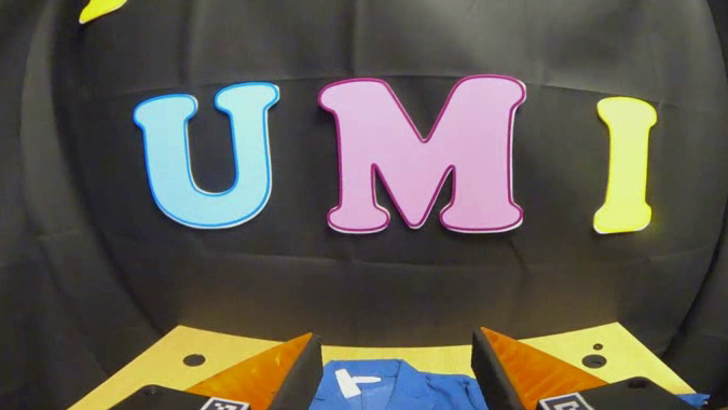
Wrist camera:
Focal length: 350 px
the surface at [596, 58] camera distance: 49.0 centimeters
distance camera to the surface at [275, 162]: 63.3 centimeters
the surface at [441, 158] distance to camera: 57.1 centimeters
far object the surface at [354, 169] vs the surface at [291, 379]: the surface at [354, 169]
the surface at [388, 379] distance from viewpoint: 58.0 centimeters
